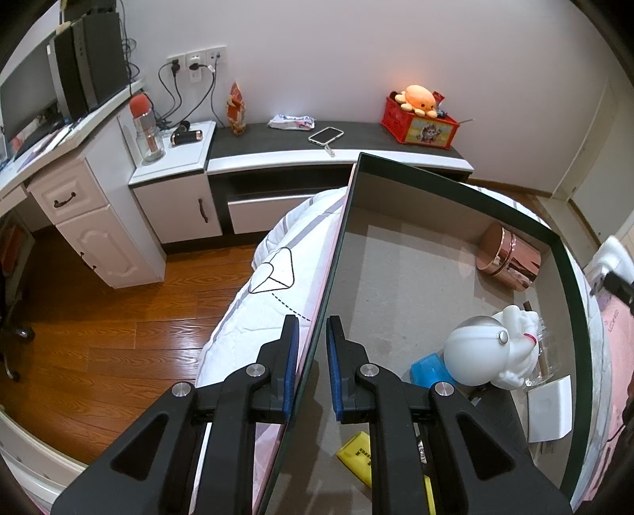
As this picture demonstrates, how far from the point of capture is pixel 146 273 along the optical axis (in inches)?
33.56

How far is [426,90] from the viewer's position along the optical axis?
0.781 metres

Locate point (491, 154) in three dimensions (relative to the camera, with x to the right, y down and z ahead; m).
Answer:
(1.340, -0.787, 1.322)

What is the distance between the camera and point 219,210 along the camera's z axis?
0.893m

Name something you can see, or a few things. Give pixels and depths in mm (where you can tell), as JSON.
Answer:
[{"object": "white card", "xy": [549, 408]}, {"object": "wooden floor", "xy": [118, 336], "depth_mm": 768}, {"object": "red crate", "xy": [420, 127], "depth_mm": 897}, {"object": "white desk", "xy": [79, 190]}, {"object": "phone", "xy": [325, 135], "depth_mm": 909}, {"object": "low dark-topped cabinet", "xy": [278, 139], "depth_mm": 868}]

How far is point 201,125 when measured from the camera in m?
0.854

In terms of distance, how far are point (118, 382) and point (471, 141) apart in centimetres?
230.4

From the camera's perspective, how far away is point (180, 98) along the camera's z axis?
750mm

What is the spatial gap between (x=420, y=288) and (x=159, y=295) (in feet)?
3.418

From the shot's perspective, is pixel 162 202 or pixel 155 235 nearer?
pixel 162 202

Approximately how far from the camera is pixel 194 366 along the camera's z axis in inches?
30.01

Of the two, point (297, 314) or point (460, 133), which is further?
point (460, 133)

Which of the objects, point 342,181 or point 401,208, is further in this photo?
point 342,181

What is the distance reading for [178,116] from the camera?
815 mm

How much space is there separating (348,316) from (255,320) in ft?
0.202

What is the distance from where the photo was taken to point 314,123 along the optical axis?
0.976m

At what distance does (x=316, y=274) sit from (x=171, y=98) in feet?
3.508

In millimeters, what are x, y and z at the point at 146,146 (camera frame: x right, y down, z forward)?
(-592, -410, 662)
